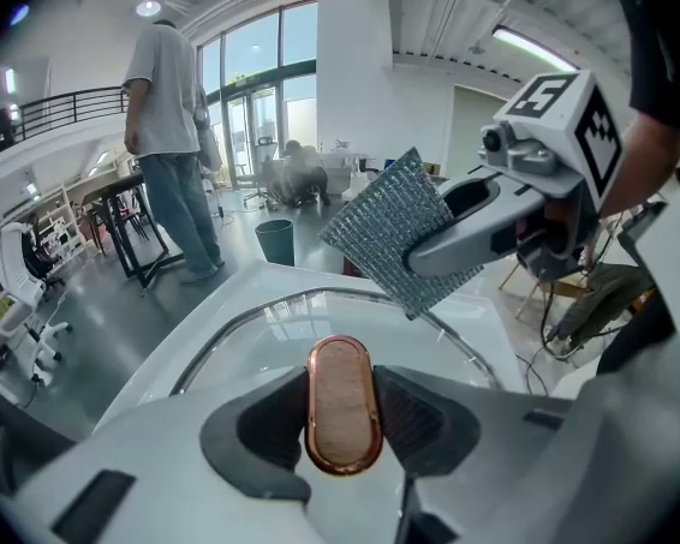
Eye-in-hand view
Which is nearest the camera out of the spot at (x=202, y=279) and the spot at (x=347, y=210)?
The spot at (x=347, y=210)
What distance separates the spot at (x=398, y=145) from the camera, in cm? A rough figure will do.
296 cm
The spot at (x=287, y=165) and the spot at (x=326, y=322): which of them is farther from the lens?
The spot at (x=287, y=165)
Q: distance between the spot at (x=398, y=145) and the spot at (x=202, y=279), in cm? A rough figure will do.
373 cm
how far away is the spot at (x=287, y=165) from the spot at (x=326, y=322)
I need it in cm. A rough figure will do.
325 cm
